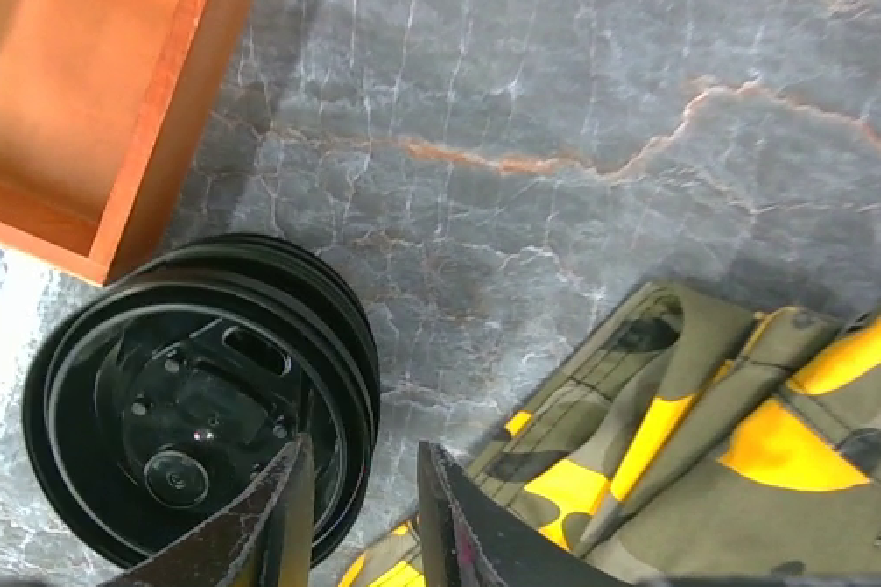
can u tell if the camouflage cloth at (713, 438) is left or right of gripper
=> Right!
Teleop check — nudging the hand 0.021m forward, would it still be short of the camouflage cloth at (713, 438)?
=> yes
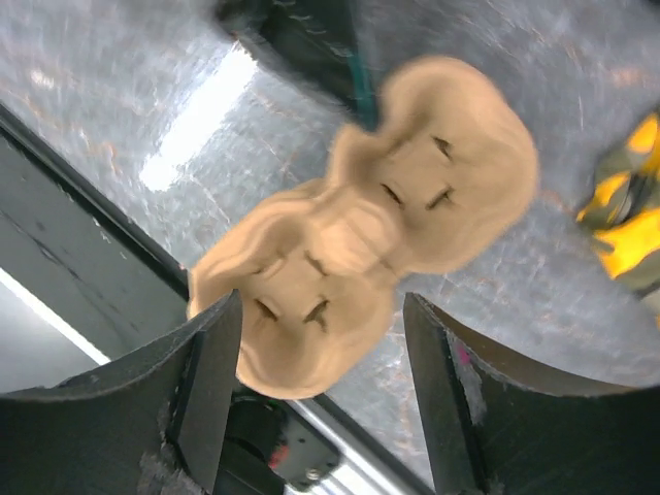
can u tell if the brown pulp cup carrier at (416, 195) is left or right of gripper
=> Right!
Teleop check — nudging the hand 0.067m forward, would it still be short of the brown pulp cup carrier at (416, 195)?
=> yes
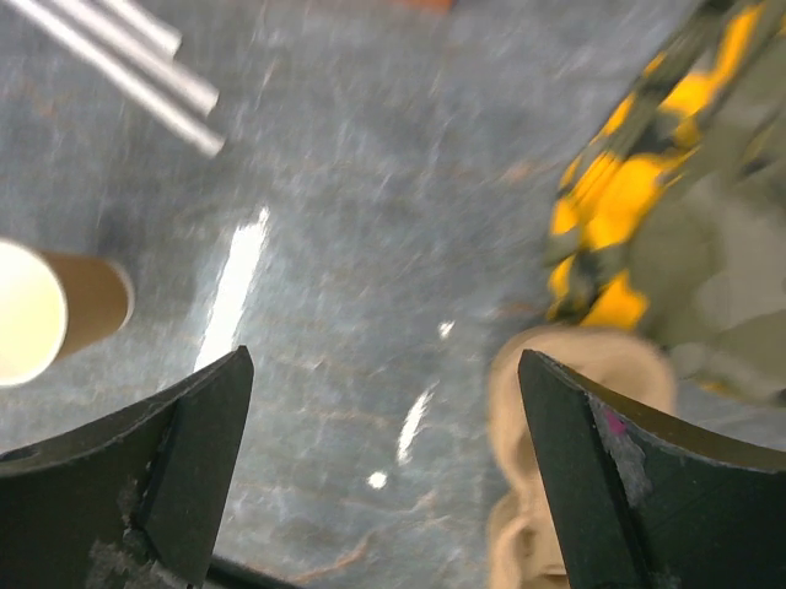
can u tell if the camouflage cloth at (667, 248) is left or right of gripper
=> Right!
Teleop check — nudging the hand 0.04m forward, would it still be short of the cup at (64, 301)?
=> yes
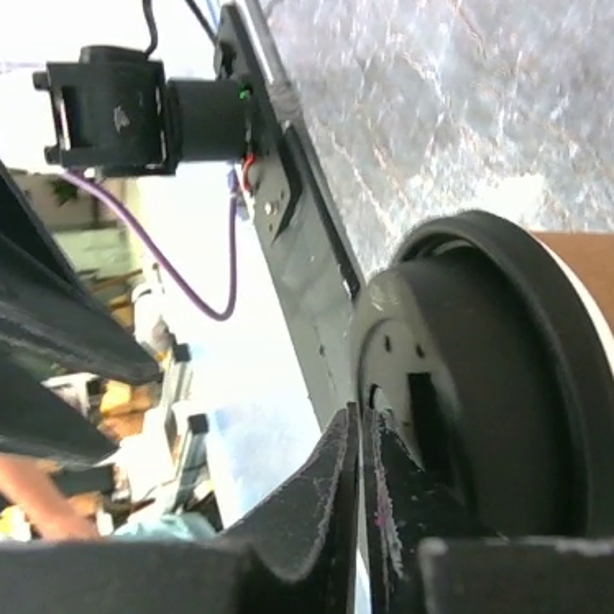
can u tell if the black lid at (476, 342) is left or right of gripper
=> Right!
